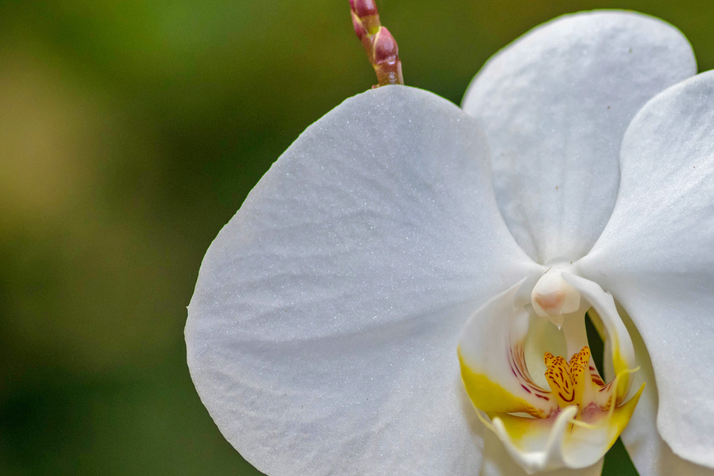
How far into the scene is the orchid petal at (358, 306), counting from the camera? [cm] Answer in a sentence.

The orchid petal at (358, 306) lies at roughly 16.4 cm from the camera.

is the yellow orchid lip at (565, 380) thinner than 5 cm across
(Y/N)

Y

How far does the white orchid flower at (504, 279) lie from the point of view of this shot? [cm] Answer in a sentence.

The range from the camera to the white orchid flower at (504, 279) is 17.4 cm.

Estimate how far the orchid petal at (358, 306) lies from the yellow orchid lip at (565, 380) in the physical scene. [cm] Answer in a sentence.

The yellow orchid lip at (565, 380) and the orchid petal at (358, 306) sit about 2.7 cm from each other.

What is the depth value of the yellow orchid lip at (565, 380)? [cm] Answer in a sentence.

The yellow orchid lip at (565, 380) is at a depth of 17.0 cm.

